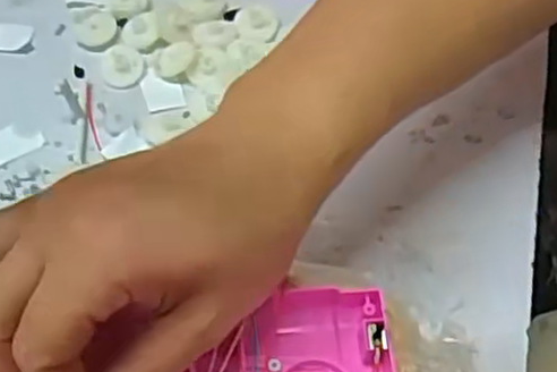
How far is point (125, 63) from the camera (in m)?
0.402
